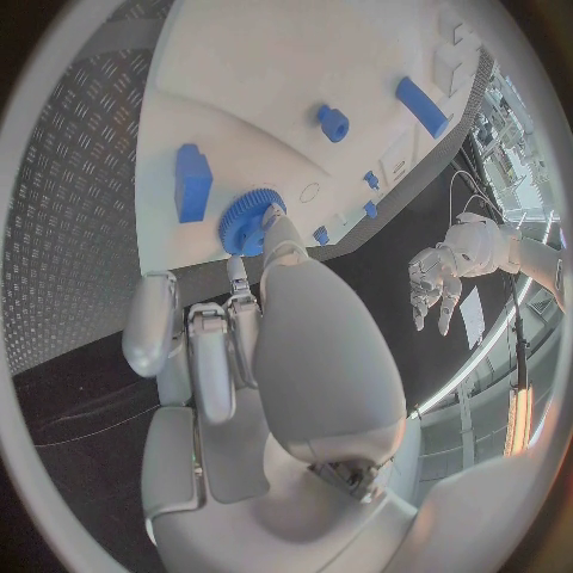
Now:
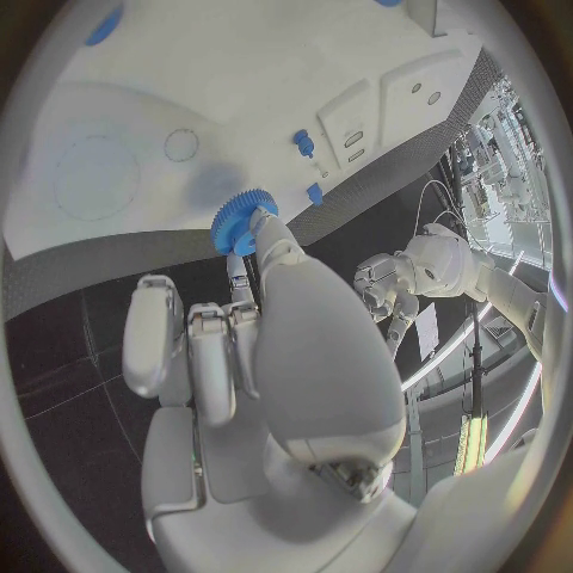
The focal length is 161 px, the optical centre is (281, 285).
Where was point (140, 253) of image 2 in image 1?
[248, 271]
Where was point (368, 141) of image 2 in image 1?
[407, 163]
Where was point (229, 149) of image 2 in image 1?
[330, 191]
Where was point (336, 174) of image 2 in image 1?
[384, 190]
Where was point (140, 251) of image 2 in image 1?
[248, 269]
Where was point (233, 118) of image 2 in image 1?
[338, 173]
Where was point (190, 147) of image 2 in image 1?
[312, 192]
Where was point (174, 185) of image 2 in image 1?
[294, 217]
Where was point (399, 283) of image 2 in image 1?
[443, 270]
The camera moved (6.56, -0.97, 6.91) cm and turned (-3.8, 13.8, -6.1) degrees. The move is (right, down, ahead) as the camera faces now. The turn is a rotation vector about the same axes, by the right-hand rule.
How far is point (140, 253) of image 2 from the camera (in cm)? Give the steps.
Same point in image 1: (248, 271)
Lens distortion: too large to triangulate
Depth by eye: about 14.4 cm
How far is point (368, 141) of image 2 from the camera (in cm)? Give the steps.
Same point in image 1: (407, 163)
Lens distortion: too large to triangulate
Depth by eye: about 14.9 cm
